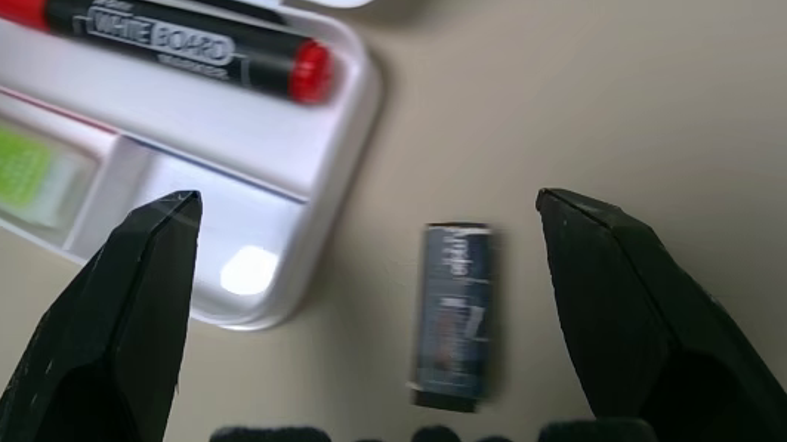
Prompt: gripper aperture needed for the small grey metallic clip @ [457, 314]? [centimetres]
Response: 1.8cm wide.

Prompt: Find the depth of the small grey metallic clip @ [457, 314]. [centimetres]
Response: The camera is 13.4cm from the small grey metallic clip @ [457, 314].

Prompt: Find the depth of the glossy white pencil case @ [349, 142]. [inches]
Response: Roughly 6.2in from the viewpoint.

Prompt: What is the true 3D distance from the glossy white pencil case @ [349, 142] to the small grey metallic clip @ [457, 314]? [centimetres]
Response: Looks like 5.3cm.

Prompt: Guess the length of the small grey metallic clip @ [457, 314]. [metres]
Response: About 0.045m, I think.

